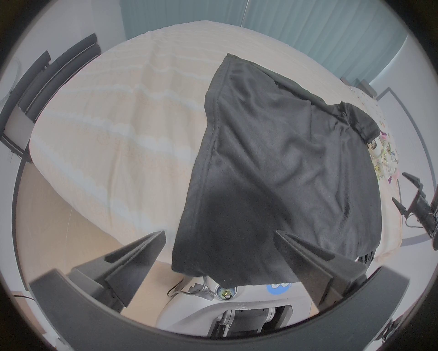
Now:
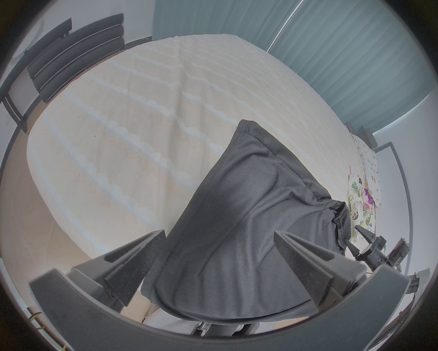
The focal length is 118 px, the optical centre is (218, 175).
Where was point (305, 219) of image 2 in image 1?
[313, 129]
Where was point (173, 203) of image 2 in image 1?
[145, 111]
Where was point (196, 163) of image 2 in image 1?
[168, 83]
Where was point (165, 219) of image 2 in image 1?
[135, 125]
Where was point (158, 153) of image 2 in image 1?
[134, 86]
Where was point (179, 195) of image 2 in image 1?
[150, 104]
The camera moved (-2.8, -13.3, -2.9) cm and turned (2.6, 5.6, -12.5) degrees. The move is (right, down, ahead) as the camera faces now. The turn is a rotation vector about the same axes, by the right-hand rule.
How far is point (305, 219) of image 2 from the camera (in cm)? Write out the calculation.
Same point in image 1: (313, 129)
Lens distortion: too large to triangulate
Depth ≈ 21.4 cm
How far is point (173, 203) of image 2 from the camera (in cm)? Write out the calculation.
Same point in image 1: (145, 111)
Lens distortion: too large to triangulate
Depth ≈ 15.0 cm
